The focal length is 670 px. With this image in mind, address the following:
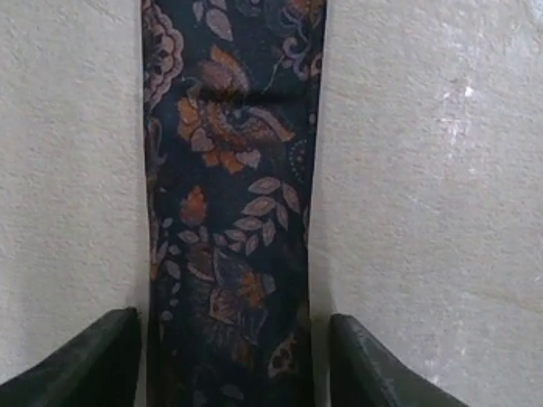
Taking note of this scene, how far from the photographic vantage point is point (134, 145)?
0.148m

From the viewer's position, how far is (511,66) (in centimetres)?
15.3

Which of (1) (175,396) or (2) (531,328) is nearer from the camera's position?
(1) (175,396)

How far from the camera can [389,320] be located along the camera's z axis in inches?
6.18

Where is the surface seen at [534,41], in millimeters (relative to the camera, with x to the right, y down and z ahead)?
(60, -37, 153)

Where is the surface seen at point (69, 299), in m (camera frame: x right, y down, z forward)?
(-0.046, 0.022, 0.151)

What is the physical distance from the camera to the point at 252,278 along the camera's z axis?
128mm

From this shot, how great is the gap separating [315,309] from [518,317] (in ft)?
0.160

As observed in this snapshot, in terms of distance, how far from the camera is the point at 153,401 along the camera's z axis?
0.441 ft

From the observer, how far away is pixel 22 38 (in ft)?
0.474

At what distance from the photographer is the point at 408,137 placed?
0.502ft

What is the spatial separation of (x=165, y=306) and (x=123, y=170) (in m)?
0.035

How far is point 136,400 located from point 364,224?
0.066 m

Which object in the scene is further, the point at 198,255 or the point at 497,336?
the point at 497,336

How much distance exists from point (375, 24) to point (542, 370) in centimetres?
9.1

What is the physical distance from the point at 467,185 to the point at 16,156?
0.102 metres

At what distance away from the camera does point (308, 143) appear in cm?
14.4

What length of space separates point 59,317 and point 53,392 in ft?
0.192

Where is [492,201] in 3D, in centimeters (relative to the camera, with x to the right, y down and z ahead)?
(5.1, 0.0, 15.6)

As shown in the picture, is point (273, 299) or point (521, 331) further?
point (521, 331)

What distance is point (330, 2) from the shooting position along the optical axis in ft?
0.489
